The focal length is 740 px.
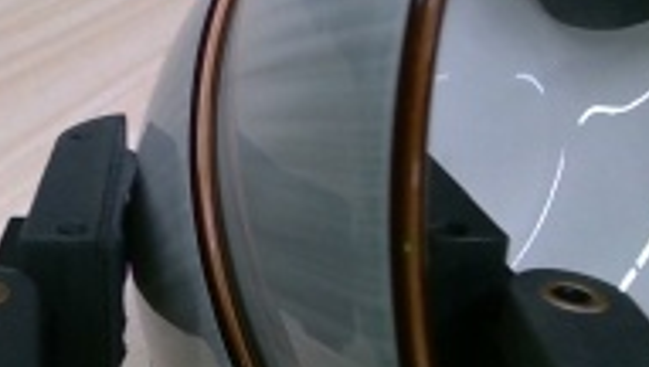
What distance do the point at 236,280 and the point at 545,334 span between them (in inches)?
1.11

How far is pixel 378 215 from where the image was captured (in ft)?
0.201

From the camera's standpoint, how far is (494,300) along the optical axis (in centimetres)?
8.1

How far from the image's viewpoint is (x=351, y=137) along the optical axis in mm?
63

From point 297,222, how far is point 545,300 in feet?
0.086

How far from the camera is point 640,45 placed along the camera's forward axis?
0.557 ft

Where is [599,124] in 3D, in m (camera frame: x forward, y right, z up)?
(0.174, 0.058, 0.013)

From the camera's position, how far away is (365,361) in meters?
0.064

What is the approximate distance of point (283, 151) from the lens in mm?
69

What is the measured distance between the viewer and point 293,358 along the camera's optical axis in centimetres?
7.0

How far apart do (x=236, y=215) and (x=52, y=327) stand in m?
0.023

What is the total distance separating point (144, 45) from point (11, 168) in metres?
0.061

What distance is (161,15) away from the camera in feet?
0.804

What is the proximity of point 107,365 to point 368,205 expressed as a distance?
0.112 feet

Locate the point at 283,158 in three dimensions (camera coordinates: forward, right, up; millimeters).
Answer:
(69, -4, 2)

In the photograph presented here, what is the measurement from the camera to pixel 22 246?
72 millimetres

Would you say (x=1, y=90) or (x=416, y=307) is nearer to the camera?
(x=416, y=307)

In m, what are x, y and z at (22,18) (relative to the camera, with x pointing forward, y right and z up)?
(0.237, -0.104, 0.057)
